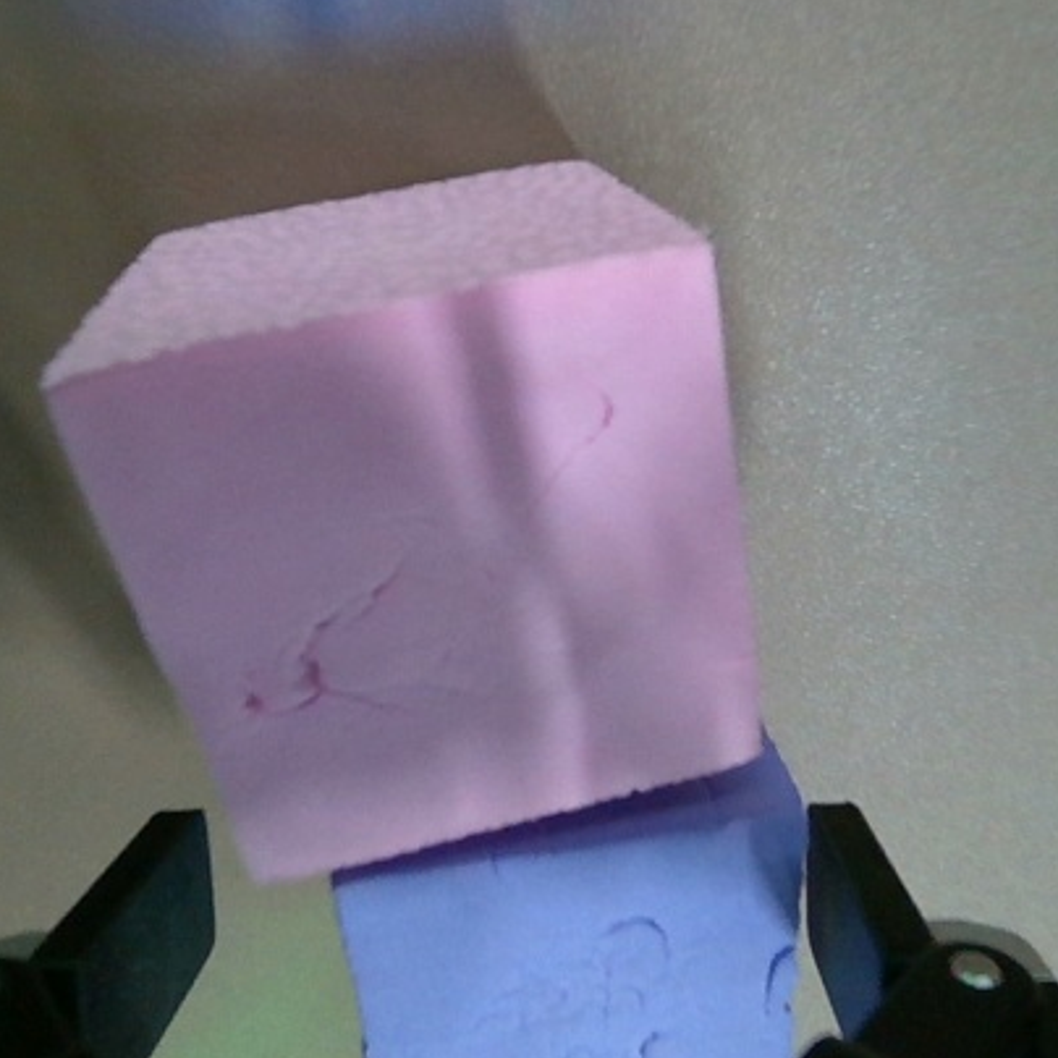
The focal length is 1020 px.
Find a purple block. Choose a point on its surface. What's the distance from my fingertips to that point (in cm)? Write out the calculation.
Where the fingertips would meet: pixel (509, 818), depth ~ 16.4 cm
Purple block: pixel (585, 959), depth ~ 13.0 cm
Forward = object depth - fingertip depth = 13.0 - 16.4 = -3.4 cm
Right of the fingertips ~ 1.2 cm
Down from the fingertips ~ 0.6 cm
Straight-line distance = sqrt(forward**2 + right**2 + down**2) = sqrt((-3.4)**2 + 1.2**2 + 0.6**2) = 3.7 cm
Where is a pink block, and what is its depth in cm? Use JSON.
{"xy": [420, 551], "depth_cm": 10.0}
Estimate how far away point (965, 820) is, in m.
0.207
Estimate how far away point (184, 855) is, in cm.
13.9
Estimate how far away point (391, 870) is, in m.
0.120
